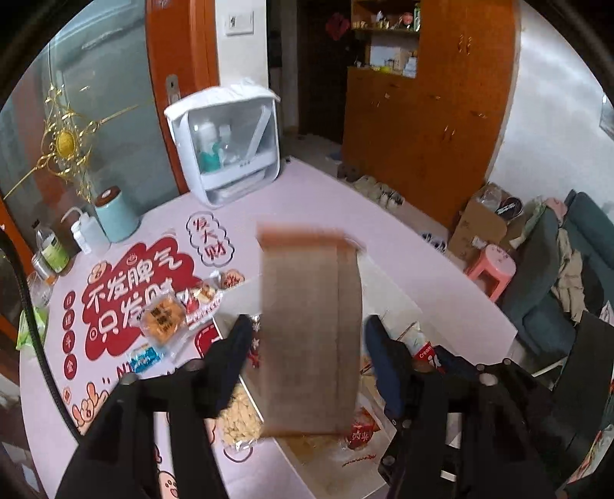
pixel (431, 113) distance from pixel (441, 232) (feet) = 3.1
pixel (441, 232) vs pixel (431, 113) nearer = pixel (431, 113)
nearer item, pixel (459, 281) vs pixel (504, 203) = pixel (459, 281)
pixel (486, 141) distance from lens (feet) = 3.5
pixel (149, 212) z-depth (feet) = 2.0
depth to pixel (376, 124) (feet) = 5.8
